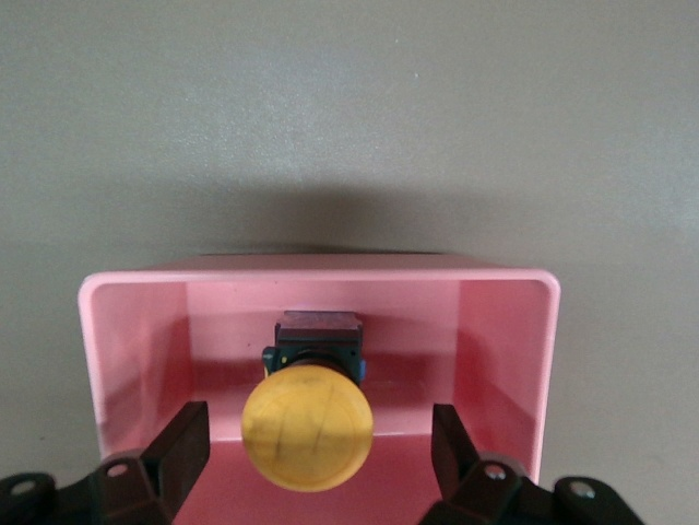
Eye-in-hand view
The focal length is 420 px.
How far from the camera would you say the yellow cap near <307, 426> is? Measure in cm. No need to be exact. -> 12cm
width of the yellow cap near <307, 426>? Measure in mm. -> 38mm
